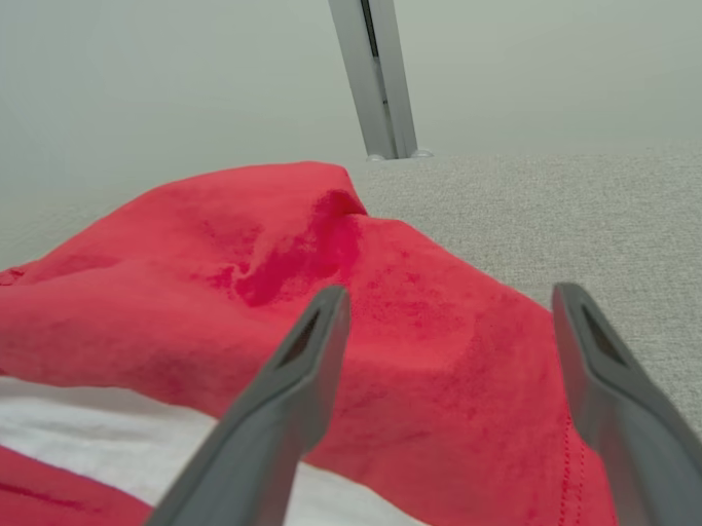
depth at pixel (x=384, y=94):
27.6 inches
more remote of pixel (x=328, y=38) and pixel (x=30, y=455):
Pixel (x=328, y=38)
viewer distance to the garment @ (x=237, y=302):
7.9 inches
pixel (x=653, y=309) or pixel (x=413, y=42) farther away:
Pixel (x=413, y=42)
estimated 3D distance, pixel (x=104, y=22) to the garment @ (x=237, y=302):
27.7 inches
pixel (x=104, y=22) distance from lens:
29.0 inches
